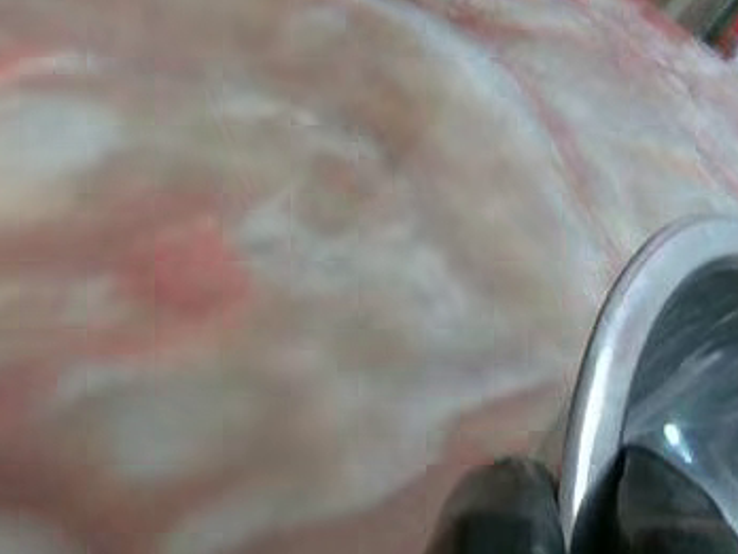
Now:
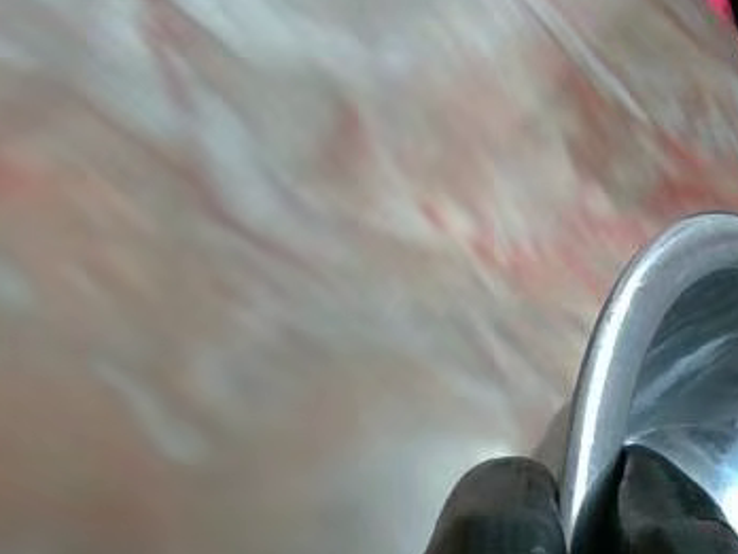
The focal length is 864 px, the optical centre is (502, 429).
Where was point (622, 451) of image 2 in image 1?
on the gripper
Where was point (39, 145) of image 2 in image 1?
hidden
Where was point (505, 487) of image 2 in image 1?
on the gripper
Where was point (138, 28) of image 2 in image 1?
hidden
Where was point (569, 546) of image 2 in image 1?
on the gripper
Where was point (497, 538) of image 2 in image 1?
on the gripper
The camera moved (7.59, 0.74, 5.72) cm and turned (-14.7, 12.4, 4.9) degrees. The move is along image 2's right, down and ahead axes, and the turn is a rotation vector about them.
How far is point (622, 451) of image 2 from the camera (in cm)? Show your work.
Match in image 1: it moves with the camera, so can't triangulate
Depth by eye ≈ 9.4 cm
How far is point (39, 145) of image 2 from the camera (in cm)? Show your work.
Match in image 1: hidden, so can't triangulate
Depth by eye ≈ 20.6 cm
